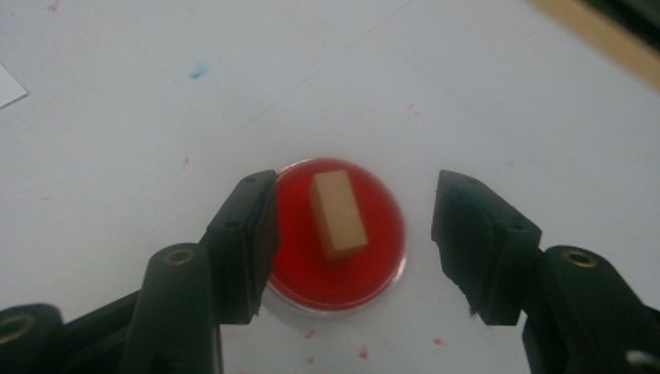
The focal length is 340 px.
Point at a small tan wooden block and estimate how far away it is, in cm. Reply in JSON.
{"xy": [340, 226], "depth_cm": 14.3}
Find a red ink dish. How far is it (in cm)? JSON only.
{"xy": [324, 285], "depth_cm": 15.4}
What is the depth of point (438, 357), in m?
0.17
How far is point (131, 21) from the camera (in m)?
0.21
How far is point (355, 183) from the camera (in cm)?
17.7
